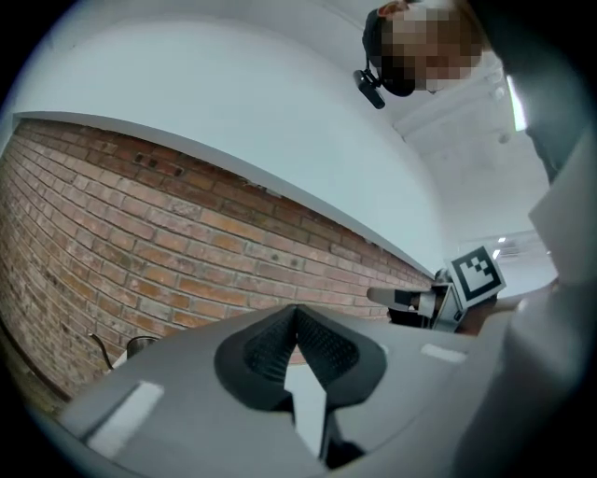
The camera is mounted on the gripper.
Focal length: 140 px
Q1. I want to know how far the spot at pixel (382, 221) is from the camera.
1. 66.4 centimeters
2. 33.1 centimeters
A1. 1. 66.4 centimeters

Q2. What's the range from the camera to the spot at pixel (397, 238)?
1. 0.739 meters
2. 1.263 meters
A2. 1. 0.739 meters

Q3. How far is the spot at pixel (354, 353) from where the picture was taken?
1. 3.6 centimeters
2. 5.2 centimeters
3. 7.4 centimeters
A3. 2. 5.2 centimeters

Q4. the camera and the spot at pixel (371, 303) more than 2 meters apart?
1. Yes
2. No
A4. 2. No

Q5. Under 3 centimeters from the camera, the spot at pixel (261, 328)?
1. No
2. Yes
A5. 1. No

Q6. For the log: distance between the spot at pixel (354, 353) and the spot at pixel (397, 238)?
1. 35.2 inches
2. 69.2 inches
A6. 1. 35.2 inches

